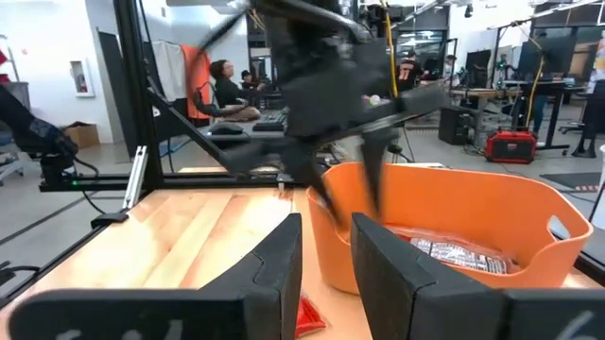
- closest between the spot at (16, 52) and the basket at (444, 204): The basket at (444, 204).
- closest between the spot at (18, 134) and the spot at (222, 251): The spot at (222, 251).
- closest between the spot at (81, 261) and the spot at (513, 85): The spot at (81, 261).
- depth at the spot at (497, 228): 42 centimetres.
